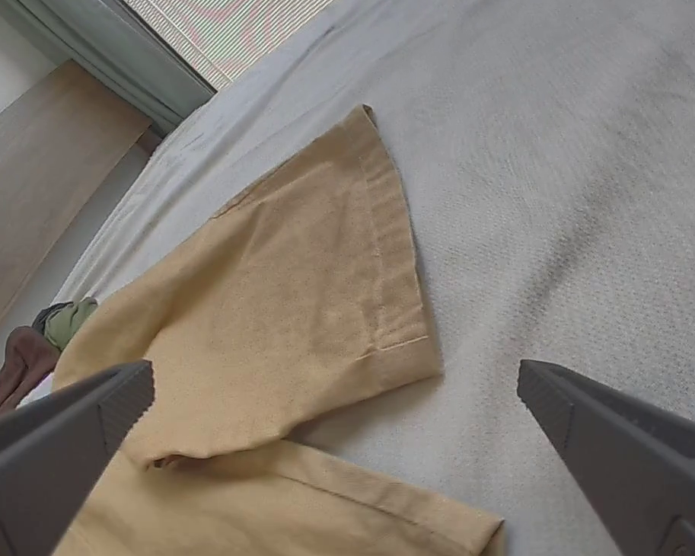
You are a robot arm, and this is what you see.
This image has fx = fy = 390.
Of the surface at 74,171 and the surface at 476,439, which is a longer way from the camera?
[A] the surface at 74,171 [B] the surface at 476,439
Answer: [A] the surface at 74,171
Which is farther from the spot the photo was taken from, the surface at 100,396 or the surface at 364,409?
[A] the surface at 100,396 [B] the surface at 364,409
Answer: [B] the surface at 364,409
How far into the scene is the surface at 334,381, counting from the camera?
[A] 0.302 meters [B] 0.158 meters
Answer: [B] 0.158 meters
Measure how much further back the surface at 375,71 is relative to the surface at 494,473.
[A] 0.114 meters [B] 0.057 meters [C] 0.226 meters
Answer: [C] 0.226 meters
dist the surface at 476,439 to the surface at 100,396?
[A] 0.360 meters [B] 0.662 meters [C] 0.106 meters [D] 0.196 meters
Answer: [C] 0.106 meters
